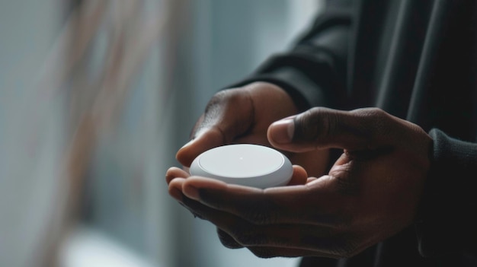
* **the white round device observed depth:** 54.0cm
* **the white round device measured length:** 6.8cm
